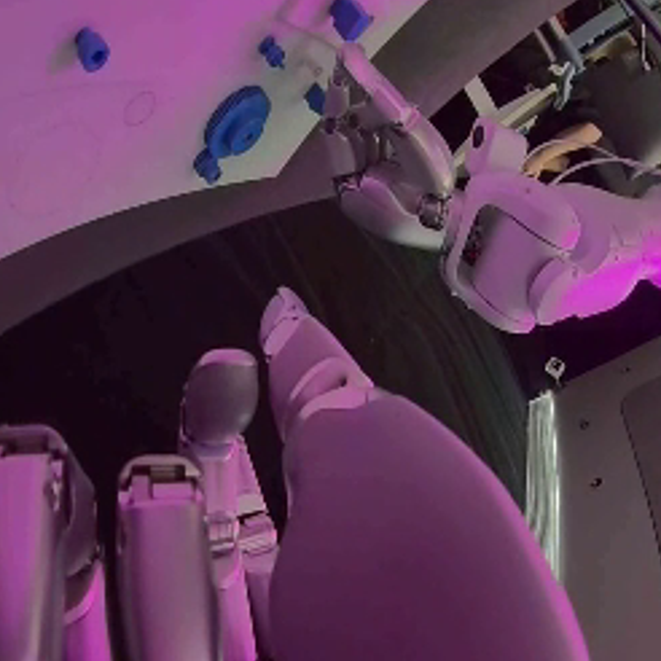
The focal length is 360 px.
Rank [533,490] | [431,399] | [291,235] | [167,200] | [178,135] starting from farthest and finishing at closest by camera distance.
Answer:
1. [533,490]
2. [431,399]
3. [291,235]
4. [167,200]
5. [178,135]

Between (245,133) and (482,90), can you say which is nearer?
(245,133)

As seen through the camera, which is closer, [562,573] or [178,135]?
[178,135]

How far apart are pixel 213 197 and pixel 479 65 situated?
53.3 centimetres

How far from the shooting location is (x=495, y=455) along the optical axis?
1.770m

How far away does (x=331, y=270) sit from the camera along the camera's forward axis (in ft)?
4.047

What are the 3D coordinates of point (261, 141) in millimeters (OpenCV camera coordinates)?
(-68, -161, 367)

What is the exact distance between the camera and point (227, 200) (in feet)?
1.387

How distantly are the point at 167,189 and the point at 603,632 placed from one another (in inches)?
66.26

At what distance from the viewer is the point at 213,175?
31.0cm

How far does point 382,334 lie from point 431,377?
0.334 metres

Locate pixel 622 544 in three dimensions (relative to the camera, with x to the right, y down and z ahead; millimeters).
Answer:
(1341, 670, 1199)

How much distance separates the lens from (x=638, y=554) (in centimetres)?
110.3

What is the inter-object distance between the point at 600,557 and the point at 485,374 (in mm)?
1084

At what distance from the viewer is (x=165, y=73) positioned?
201 mm

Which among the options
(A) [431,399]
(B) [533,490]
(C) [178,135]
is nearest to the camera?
(C) [178,135]

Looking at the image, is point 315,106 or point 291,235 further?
point 291,235

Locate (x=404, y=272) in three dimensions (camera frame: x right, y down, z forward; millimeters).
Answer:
(355, -231, 1765)

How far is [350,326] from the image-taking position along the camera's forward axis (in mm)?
1208

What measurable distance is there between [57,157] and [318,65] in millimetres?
229

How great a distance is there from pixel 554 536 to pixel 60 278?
201.0 cm

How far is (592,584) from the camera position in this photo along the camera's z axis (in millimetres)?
1145

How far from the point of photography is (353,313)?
124.9 cm
